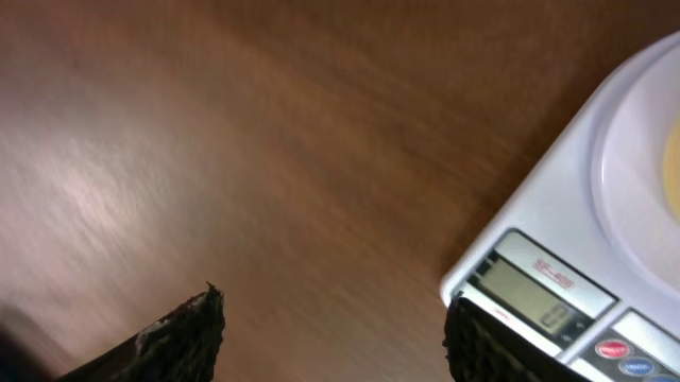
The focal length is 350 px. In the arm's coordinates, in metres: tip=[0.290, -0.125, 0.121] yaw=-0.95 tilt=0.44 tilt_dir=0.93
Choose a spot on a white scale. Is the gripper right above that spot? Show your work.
White scale: at (567, 268)
Going straight down, the gripper lands at: (368, 236)
Gap right in the image ~ 0.111 m
Gap up in the image ~ -0.010 m
Image right, in the arm's axes = (cos(yaw), sin(yaw)) = (cos(-0.95), sin(-0.95)) = (0.582, -0.813)
Image up, in the arm's axes = (-sin(yaw), cos(yaw)) = (0.813, 0.582)
Move = gap right * image right + gap up * image up = 0.111 * (0.582, -0.813) + (-0.010) * (0.813, 0.582) = (0.056, -0.096) m
New position = tip + move = (0.290, -0.125) + (0.056, -0.096) = (0.346, -0.221) m
Distance to move = sqrt(0.056**2 + (-0.096)**2) = 0.111 m
Lined up (within 0.02 m)? 0.111 >= 0.02, so no
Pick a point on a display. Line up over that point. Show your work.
Display: at (544, 309)
Going straight down, the gripper lands at: (368, 236)
Gap right in the image ~ 0.100 m
Gap up in the image ~ -0.035 m
Image right, in the arm's axes = (cos(yaw), sin(yaw)) = (cos(-0.95), sin(-0.95)) = (0.582, -0.813)
Image up, in the arm's axes = (-sin(yaw), cos(yaw)) = (0.813, 0.582)
Move = gap right * image right + gap up * image up = 0.100 * (0.582, -0.813) + (-0.035) * (0.813, 0.582) = (0.030, -0.102) m
New position = tip + move = (0.290, -0.125) + (0.030, -0.102) = (0.320, -0.227) m
Distance to move = sqrt(0.030**2 + (-0.102)**2) = 0.106 m
Lined up before the move (within 0.02 m)? 0.106 >= 0.02, so no
